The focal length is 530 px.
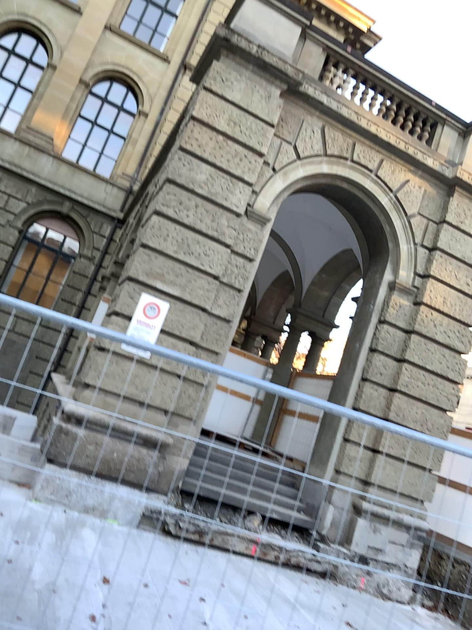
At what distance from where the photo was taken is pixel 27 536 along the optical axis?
82.0 inches

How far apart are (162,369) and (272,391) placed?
48 centimetres

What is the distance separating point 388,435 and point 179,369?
0.97 m

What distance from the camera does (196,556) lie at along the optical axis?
2.19 meters

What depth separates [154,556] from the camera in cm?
217

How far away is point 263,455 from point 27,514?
3.20ft

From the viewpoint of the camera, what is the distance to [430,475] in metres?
2.37

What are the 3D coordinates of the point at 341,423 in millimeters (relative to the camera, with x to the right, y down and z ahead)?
(471, 509, 2330)

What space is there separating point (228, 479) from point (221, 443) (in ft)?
0.51

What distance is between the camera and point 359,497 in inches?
89.7

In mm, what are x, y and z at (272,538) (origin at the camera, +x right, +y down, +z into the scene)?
(157, 964, 2201)

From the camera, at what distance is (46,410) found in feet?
7.11

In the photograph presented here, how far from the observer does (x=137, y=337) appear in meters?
2.27

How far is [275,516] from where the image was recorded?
2230 mm

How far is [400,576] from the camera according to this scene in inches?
88.7

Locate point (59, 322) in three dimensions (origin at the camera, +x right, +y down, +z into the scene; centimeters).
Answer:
(-74, 6, 222)
